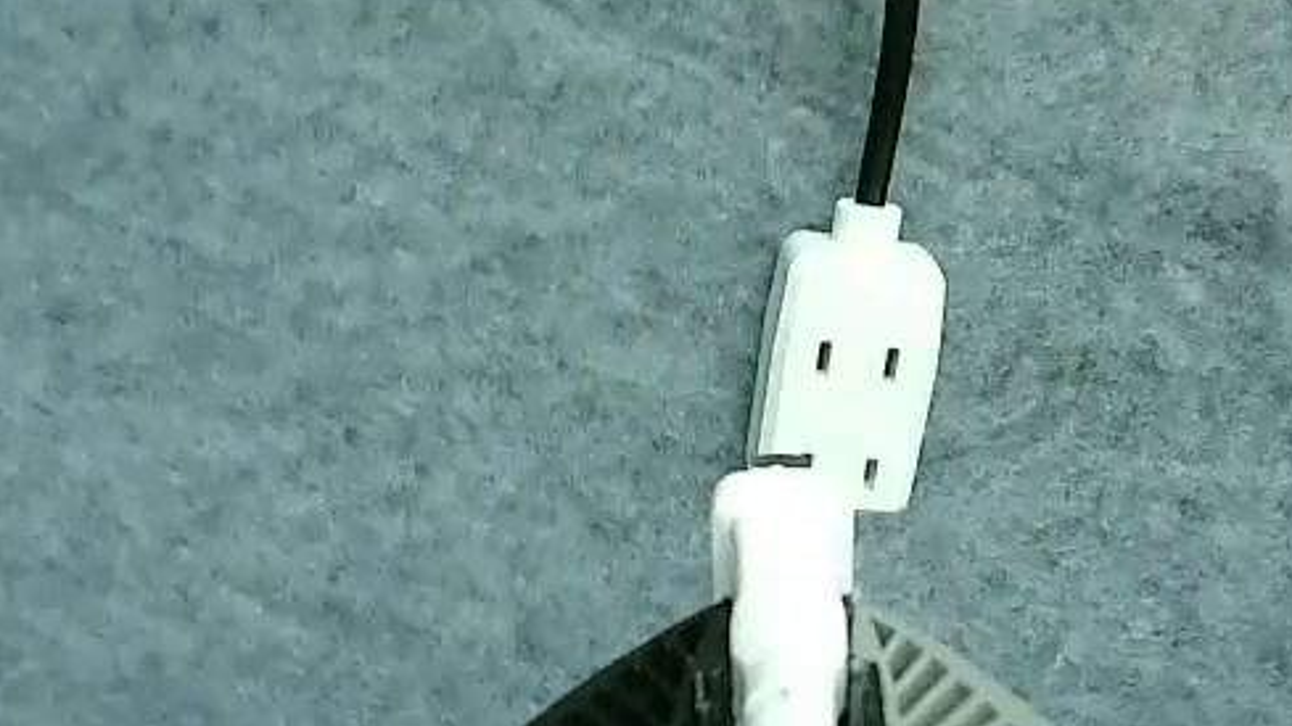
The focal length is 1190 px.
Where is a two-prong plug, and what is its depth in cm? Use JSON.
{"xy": [783, 663], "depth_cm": 11.7}
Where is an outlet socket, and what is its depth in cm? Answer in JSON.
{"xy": [849, 365], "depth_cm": 20.7}
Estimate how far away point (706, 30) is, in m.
0.209
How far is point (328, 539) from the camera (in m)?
0.236
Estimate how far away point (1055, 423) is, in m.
0.235
